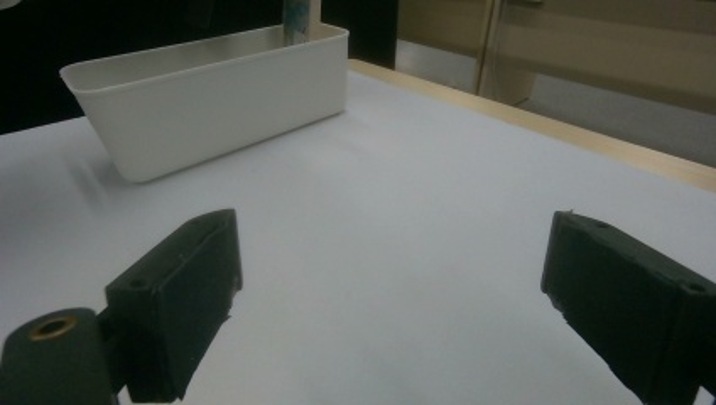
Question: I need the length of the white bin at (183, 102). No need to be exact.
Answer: around 0.26m

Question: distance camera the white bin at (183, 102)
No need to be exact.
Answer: The depth is 0.33m.

